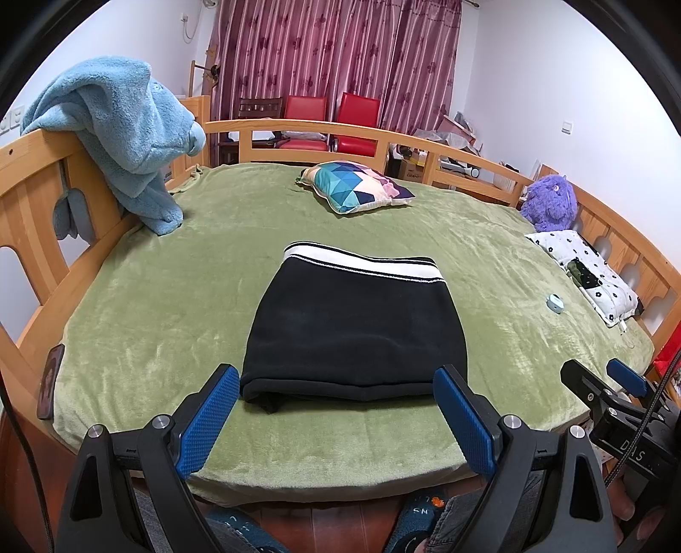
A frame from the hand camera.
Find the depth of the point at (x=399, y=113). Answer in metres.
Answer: Roughly 2.073 metres
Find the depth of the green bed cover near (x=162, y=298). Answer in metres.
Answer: Roughly 0.427 metres
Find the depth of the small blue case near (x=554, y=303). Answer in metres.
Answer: Roughly 0.581 metres
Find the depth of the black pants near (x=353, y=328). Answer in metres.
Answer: Roughly 0.381 metres
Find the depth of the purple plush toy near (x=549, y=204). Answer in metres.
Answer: Roughly 1.043 metres
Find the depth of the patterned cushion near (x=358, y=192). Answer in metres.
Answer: Roughly 0.793 metres
